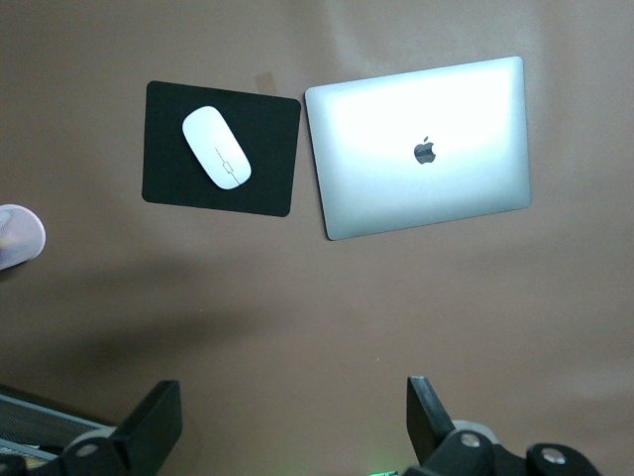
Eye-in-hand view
1. How far is the laptop from the end effector fingertips? (in millimeters) A rough figure will do.
445 millimeters.
